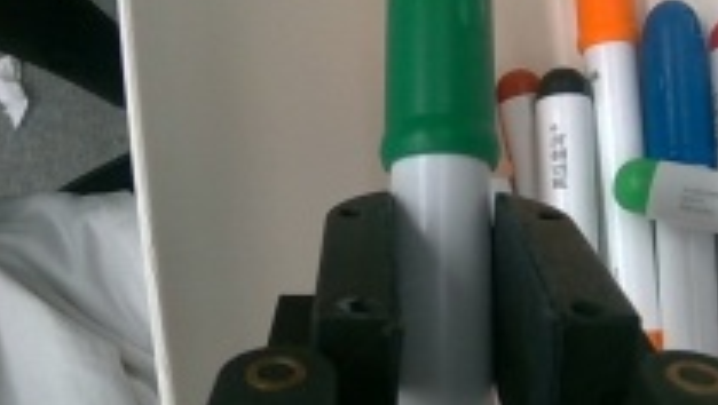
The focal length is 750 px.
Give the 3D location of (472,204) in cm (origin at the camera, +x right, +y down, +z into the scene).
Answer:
(1.5, 0.0, 9.7)

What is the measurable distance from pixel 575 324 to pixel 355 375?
2.2cm

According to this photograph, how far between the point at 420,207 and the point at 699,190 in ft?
0.380

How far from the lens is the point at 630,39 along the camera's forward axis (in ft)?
0.681

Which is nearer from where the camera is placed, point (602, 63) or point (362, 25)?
point (362, 25)

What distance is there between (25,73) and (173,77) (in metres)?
1.342

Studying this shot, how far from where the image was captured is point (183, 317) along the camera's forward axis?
0.348ft

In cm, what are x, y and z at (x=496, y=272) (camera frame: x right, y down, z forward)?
(1.8, 0.9, 9.5)

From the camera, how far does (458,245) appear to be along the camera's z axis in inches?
3.70

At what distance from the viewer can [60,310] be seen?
381 millimetres

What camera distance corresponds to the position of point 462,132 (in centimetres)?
9.9

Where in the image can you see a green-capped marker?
(438,46)

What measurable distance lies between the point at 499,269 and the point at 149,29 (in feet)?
0.209

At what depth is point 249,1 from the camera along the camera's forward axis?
0.454 ft

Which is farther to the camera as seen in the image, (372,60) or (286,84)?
(372,60)

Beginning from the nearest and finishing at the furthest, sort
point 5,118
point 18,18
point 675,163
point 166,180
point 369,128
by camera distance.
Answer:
point 166,180 → point 369,128 → point 675,163 → point 18,18 → point 5,118

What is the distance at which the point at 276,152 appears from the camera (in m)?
0.136

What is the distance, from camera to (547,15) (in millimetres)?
229
